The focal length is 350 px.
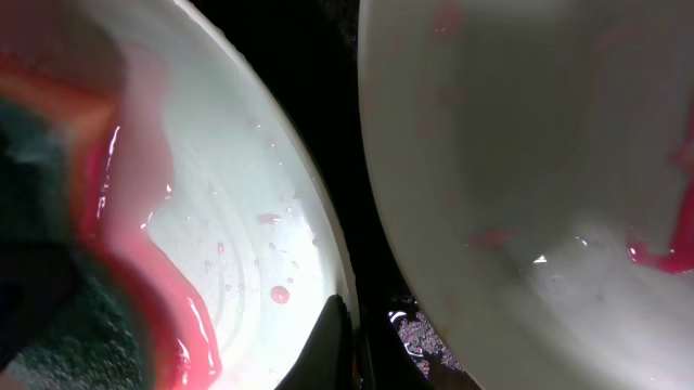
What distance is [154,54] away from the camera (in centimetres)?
9.5

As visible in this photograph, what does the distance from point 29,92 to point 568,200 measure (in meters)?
0.16

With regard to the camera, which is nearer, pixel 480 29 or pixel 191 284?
pixel 480 29

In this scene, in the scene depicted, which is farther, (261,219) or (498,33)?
(261,219)

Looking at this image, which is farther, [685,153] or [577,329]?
[577,329]

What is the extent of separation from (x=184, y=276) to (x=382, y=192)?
0.07 metres

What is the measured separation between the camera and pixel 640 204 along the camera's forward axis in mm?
80

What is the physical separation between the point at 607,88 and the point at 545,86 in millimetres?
12

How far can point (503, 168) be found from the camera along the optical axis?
85 millimetres

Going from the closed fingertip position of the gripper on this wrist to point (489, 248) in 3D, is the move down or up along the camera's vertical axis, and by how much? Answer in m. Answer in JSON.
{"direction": "up", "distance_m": 0.020}

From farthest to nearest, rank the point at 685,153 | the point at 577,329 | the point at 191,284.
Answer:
the point at 191,284 → the point at 577,329 → the point at 685,153

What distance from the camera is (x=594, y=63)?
7.3cm

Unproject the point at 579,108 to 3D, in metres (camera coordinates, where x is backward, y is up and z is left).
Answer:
(-0.077, 0.019, -0.052)

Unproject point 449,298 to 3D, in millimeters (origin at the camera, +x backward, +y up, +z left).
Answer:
(-96, -29, -29)

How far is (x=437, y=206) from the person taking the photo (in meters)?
0.09

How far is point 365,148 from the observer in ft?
0.29

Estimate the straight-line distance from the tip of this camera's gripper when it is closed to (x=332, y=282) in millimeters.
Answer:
12

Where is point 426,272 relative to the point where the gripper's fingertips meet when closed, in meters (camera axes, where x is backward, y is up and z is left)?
(0.000, 0.013, -0.023)

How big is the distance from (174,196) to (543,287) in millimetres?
109

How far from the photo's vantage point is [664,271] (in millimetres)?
83

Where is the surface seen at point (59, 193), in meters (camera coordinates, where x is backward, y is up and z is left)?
(-0.117, 0.000, 0.096)

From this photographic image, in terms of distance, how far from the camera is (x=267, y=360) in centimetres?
11.6

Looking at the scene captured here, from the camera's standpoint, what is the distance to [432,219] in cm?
9.2

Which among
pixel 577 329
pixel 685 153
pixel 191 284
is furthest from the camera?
pixel 191 284

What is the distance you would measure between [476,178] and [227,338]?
95 millimetres

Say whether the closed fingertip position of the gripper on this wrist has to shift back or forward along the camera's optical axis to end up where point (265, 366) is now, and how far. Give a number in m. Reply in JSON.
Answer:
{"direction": "forward", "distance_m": 0.022}
